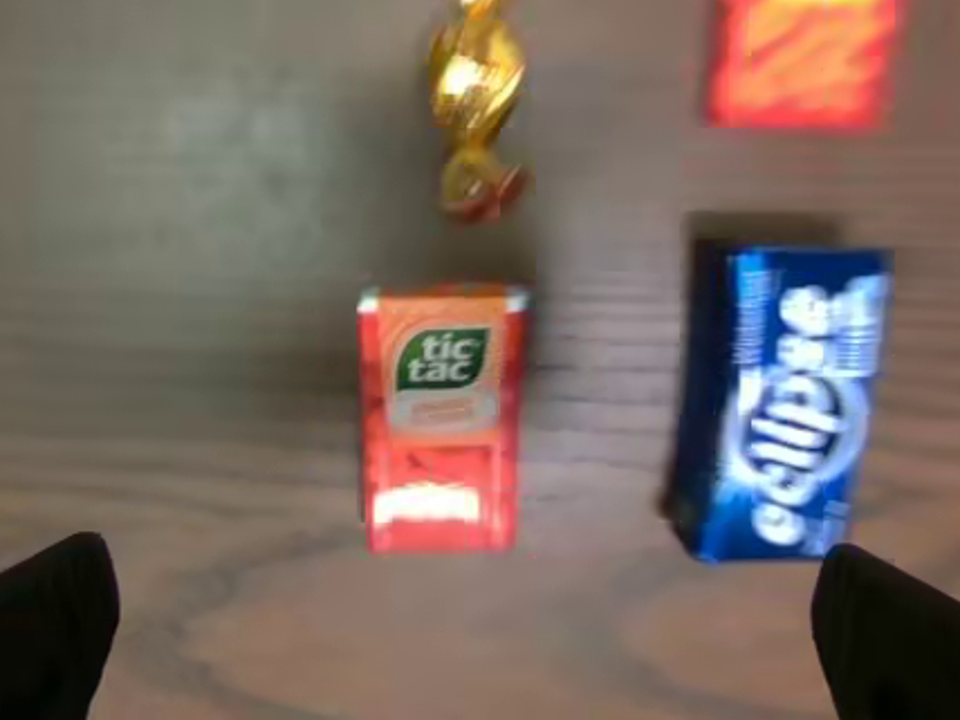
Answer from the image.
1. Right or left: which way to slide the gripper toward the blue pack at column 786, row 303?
Right.
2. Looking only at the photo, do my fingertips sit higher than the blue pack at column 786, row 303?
No.
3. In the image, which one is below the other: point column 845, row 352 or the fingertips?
The fingertips.
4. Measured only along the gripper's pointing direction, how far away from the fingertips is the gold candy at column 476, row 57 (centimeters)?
10.6 centimeters.
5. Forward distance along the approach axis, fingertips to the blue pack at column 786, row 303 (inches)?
3.0 inches.
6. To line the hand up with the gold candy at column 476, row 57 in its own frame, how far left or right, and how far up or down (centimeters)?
Left by 0.1 centimeters, up by 5.4 centimeters.
